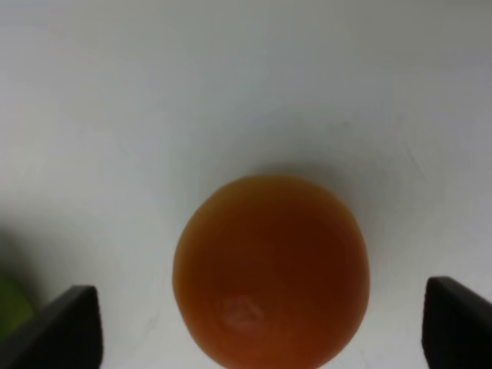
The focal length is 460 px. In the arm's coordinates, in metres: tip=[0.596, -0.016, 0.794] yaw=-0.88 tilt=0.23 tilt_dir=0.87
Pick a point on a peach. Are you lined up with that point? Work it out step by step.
Peach: pixel (270, 269)
Where the gripper would land: (263, 277)
Error right in the image ~ 0.003 m
Error up in the image ~ 0.002 m
Image right, in the arm's axes = (cos(yaw), sin(yaw)) = (cos(-0.88), sin(-0.88)) = (0.637, -0.771)
Image up, in the arm's axes = (-sin(yaw), cos(yaw)) = (0.771, 0.637)
Move = error right * image right + error up * image up = 0.003 * (0.637, -0.771) + 0.002 * (0.771, 0.637) = (0.003, -0.001) m
New position = tip + move = (0.596, -0.016) + (0.003, -0.001) = (0.599, -0.017) m
Length of the move = sqrt(0.003**2 + (-0.001)**2) = 0.003 m
Lined up (within 0.02 m)? 0.003 < 0.02, so yes
